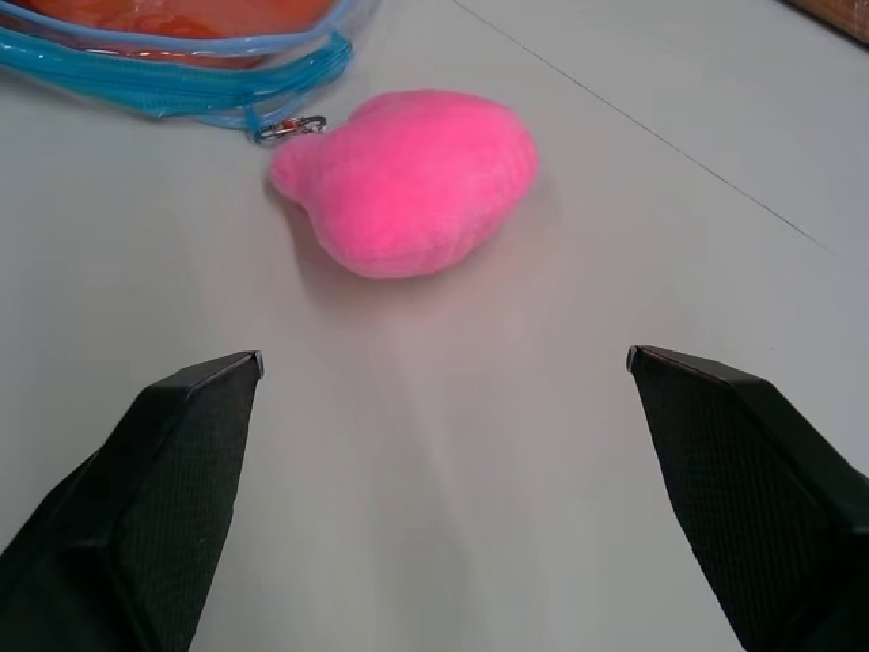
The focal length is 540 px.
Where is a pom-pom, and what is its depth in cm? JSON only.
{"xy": [409, 181], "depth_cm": 18.4}
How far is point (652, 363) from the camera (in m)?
0.093
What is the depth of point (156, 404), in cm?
7.0
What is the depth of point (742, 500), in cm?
6.8
